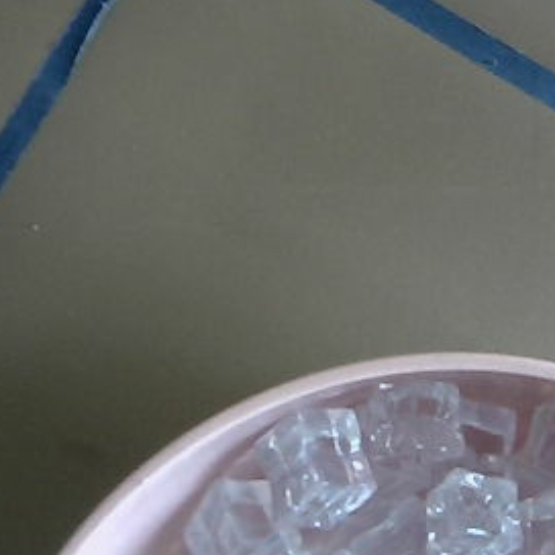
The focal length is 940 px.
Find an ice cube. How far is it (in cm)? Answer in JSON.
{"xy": [470, 505], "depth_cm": 24.0}
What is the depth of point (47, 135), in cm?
29.7
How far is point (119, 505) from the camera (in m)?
0.197
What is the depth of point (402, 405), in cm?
24.3
